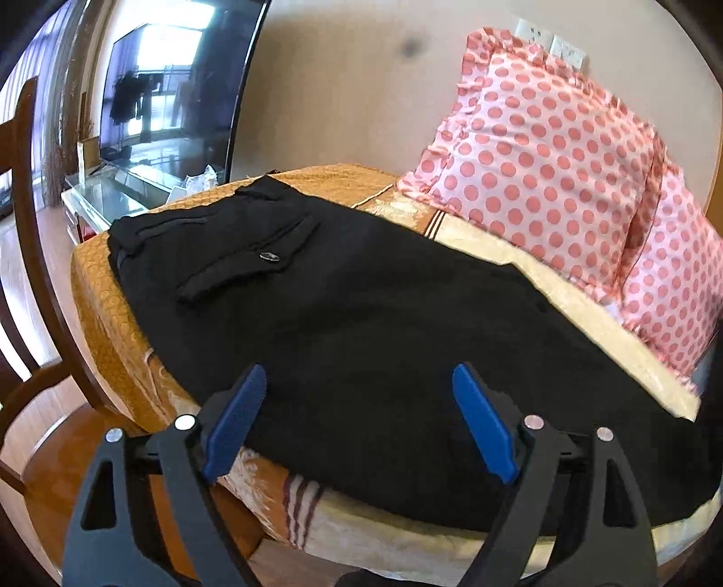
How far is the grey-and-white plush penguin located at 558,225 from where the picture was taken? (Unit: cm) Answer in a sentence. I can't find the grey-and-white plush penguin in this picture.
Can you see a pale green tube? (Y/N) N.
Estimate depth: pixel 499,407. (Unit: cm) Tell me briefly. 7.8 centimetres.
